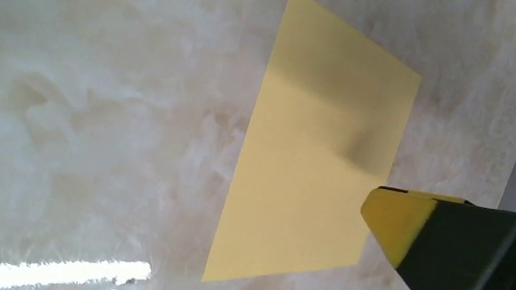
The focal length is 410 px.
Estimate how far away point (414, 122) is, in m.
0.397
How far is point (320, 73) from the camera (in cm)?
28.0
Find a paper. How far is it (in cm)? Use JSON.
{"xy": [335, 96], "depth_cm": 29.9}
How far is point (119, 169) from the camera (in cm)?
19.8
